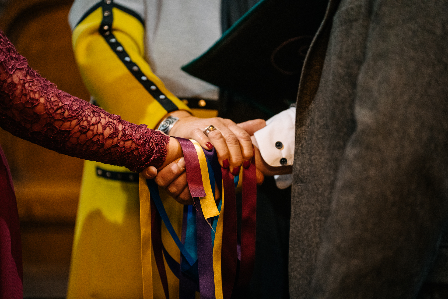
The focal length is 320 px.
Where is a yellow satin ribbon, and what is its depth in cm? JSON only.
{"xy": [206, 183], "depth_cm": 54.1}
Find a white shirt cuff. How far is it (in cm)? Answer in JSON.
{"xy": [278, 139], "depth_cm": 60.1}
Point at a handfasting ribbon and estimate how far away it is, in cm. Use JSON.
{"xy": [247, 224], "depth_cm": 57.2}
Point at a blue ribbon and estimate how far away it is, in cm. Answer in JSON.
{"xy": [166, 220], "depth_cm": 56.7}
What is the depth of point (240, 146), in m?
0.589
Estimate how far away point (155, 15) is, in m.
0.788
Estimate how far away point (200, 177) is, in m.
0.540
